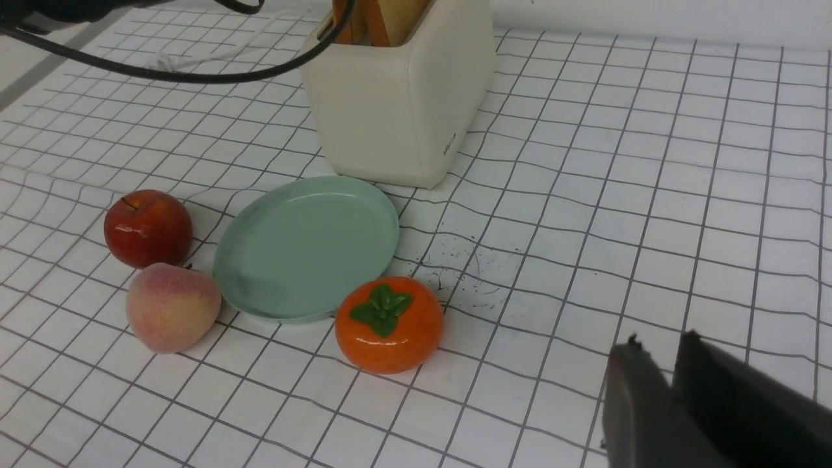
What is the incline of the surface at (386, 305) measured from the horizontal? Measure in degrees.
2°

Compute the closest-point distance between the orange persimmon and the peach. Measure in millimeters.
131 millimeters

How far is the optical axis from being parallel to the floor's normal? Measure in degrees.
44°

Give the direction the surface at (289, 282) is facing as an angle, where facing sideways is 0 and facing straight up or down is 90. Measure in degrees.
89°

